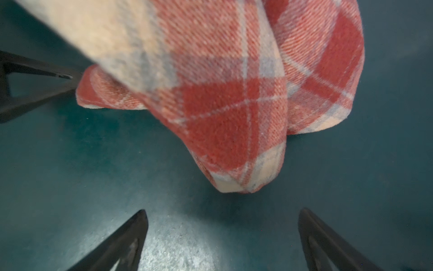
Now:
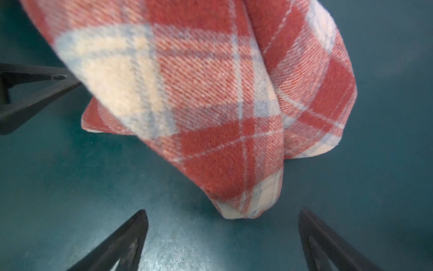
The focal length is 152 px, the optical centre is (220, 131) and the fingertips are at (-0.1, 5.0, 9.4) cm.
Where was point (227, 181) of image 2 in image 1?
[231, 149]
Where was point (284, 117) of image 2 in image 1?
[287, 83]
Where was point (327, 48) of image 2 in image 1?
[335, 0]
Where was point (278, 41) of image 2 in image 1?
out of view
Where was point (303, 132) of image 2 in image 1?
[308, 103]
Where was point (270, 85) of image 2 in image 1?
[274, 40]
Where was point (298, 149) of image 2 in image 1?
[302, 123]
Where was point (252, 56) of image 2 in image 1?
[256, 1]
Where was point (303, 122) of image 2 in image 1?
[308, 90]
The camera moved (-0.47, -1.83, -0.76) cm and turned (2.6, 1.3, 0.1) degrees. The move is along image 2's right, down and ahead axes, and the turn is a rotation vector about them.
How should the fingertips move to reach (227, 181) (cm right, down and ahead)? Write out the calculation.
Same point in image 1: (231, 149)
Lens distortion: small, but non-square pixels can throw off triangulation
Estimated depth ~ 9.6 cm
Right of the camera ~ 0.4 cm
Down from the camera ~ 3.0 cm
Offset = (right, down, depth) - fingertips = (0.4, 3.0, 9.6) - (-0.1, 5.0, 9.4) = (0.5, -2.0, 0.2) cm
Between the fingers? no
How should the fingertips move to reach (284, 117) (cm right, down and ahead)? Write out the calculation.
Same point in image 1: (287, 83)
Lens distortion: small
With the camera's turn undone = (287, 83) rotated by (-2.6, -1.3, -0.1) degrees = (282, 91)
Parallax in y = 91 - 117 = -26 px
Pixels from centre = 91 - 131 = -40 px
Depth = (focal length * move down - pixels from centre * move ahead) / parallax = (152 * (-1.83) - (-40) * (-0.76)) / (-26) = (-278.16 - 30.4) / (-26) = -308.56 / (-26) = 11.9 cm
Right of the camera = (x - centre x) * depth / focal length = (284 - 220) * 11.9 / 152 = 5.0 cm
Down from the camera = (y - centre y) * depth / focal length = (117 - 131) * 11.9 / 152 = -1.1 cm
Offset = (right, down, depth) - fingertips = (5.0, -1.1, 11.9) - (-0.1, 5.0, 9.4) = (5.1, -6.1, 2.5) cm
Between the fingers? no
